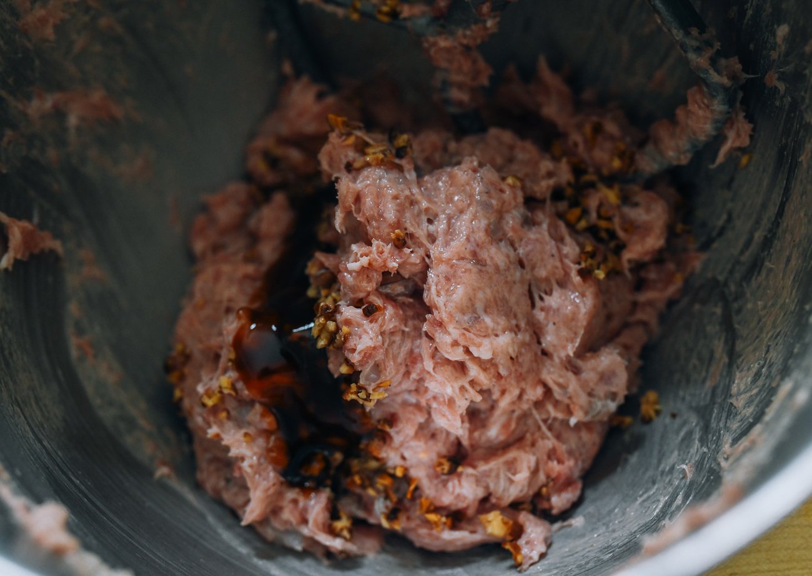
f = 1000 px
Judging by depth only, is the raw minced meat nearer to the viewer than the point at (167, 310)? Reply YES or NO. YES
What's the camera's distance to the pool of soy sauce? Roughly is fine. About 27 cm from the camera.
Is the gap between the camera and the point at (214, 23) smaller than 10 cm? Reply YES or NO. NO
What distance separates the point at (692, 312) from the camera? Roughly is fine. Roughly 29 cm from the viewpoint.
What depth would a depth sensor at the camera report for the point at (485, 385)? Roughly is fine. That's 27 cm.
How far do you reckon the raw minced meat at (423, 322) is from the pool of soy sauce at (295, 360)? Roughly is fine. About 4 cm.
